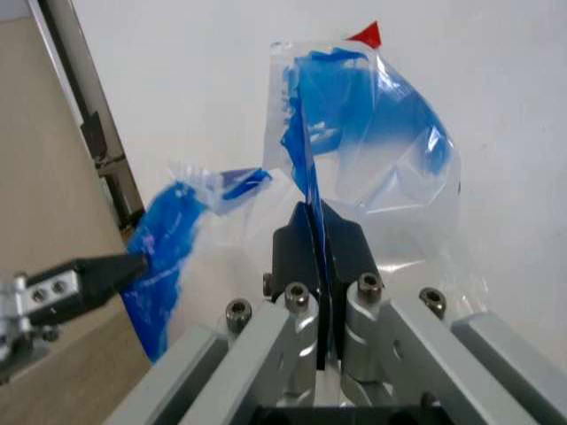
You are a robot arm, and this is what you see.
- what's the gap in depth from the surface at (170,28) to the surface at (87,243)
[m]
= 1.298
- The surface at (27,248) vs the surface at (196,20), which is nearer the lens?
= surface at (196,20)
- how far away is the surface at (481,261) from the camera in this shot
[m]
= 0.400
- distance camera the surface at (190,111)
[m]
= 0.659
- How far away from the viewer does the surface at (13,119) sit in m?
= 1.540
- Based on this photo, what's the distance between the surface at (87,243) and the surface at (13,119) in m?
= 0.666
- How far off is the surface at (481,261) from the surface at (190,111) in m?
= 0.598
